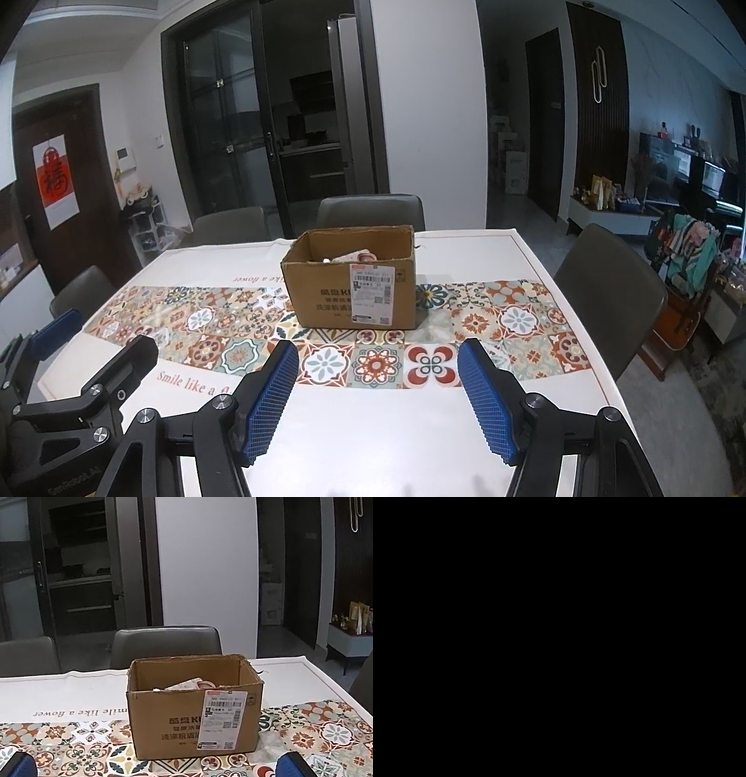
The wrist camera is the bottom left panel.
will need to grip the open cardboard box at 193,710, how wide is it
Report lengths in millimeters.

231 mm

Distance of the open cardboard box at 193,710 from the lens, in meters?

0.485 m

